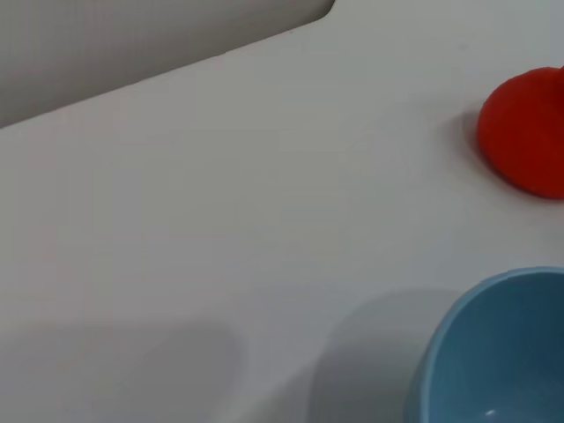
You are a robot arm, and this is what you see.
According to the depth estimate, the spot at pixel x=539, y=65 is 17in from the camera.
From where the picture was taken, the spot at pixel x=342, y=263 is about 11in away.
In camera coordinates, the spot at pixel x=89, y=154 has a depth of 12in.
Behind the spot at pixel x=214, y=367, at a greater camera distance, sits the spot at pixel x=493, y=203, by 4in.
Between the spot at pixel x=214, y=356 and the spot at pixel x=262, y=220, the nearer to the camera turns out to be the spot at pixel x=214, y=356.
